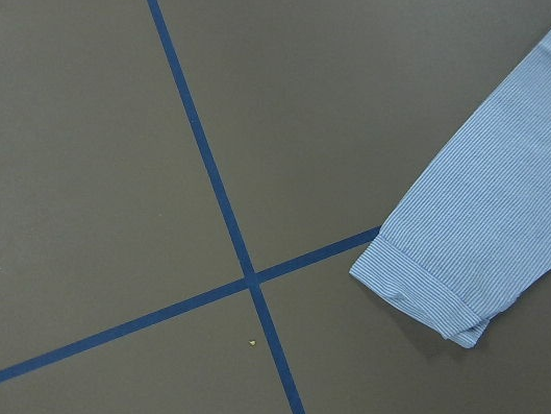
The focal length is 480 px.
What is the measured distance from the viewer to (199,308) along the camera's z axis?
1.416ft

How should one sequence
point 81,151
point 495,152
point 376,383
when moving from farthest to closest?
point 81,151
point 495,152
point 376,383

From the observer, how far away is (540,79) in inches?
18.00

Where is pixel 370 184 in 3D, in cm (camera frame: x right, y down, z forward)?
(8.7, -2.1, 44.7)

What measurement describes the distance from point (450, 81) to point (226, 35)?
0.225 m

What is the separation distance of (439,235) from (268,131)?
18.2 centimetres

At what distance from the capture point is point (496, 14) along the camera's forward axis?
47.5 centimetres

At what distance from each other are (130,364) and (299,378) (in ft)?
0.482

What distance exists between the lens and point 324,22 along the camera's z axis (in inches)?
19.09

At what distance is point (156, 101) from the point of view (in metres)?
0.477

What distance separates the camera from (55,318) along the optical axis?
43.7 centimetres

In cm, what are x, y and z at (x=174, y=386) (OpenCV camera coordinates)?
(-8.7, 15.4, 41.8)

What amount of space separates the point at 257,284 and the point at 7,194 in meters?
0.259

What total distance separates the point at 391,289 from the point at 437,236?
63 mm

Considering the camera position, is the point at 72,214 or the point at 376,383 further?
the point at 72,214

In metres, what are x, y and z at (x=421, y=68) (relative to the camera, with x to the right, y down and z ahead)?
(0.141, -0.134, 0.468)

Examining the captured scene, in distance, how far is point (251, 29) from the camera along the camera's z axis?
488 millimetres

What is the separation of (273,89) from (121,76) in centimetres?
15.6

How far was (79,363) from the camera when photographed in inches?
16.80

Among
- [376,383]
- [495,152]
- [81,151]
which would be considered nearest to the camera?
[376,383]

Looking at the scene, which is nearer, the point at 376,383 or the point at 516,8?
the point at 376,383

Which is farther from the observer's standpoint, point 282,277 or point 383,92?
point 383,92

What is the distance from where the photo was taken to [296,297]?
429 mm
